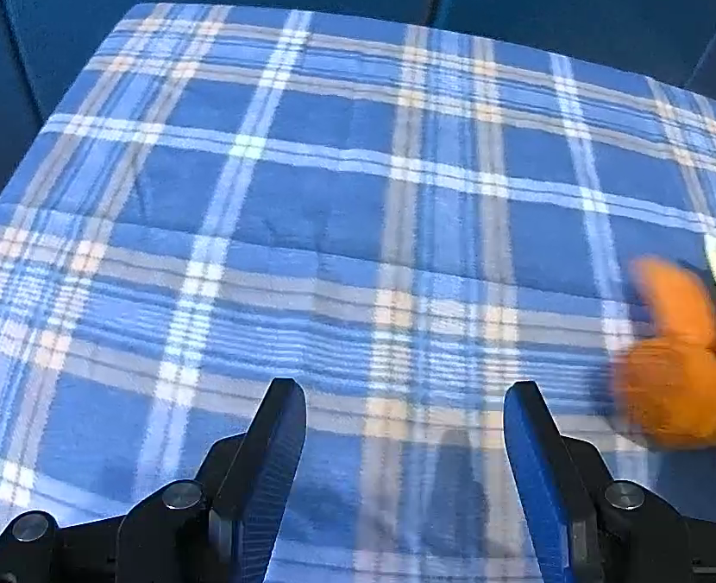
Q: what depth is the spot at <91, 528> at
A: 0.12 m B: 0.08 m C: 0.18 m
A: B
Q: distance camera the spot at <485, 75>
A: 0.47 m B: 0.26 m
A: B
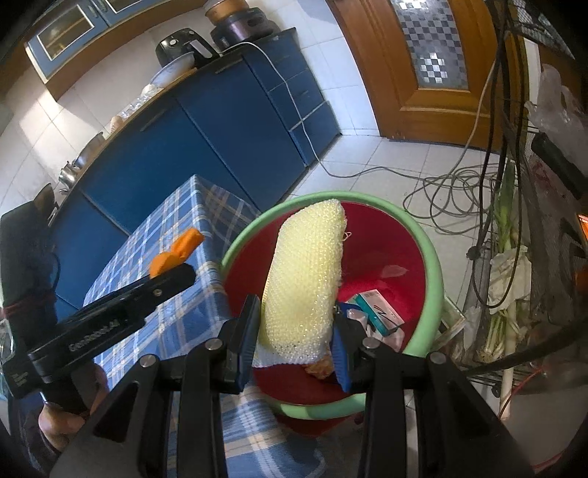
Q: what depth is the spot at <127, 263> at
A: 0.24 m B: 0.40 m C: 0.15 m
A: B
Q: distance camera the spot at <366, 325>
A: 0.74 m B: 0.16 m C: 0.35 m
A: C
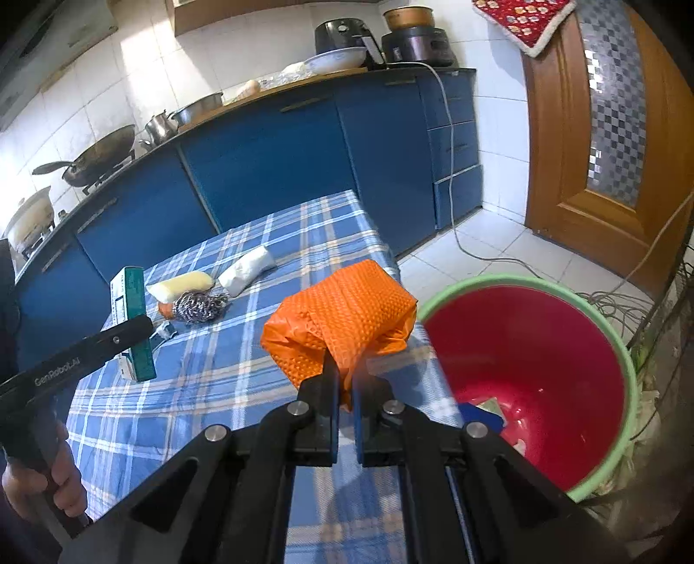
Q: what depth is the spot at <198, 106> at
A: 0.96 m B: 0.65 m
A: B
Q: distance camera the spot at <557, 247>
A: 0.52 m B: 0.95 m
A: B
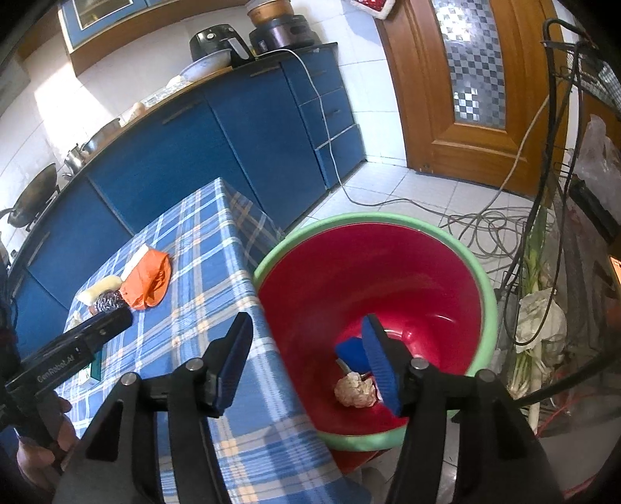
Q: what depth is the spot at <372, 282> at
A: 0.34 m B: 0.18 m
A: A
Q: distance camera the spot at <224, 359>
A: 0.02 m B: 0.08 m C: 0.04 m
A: B
